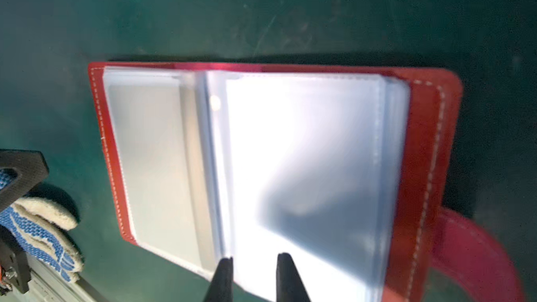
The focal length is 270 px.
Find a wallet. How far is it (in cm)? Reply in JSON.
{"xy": [262, 161], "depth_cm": 10.2}
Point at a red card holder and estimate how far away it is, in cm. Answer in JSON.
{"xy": [433, 84], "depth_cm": 7.3}
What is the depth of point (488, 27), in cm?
6.8
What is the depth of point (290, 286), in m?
0.08
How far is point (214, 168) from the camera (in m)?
0.12
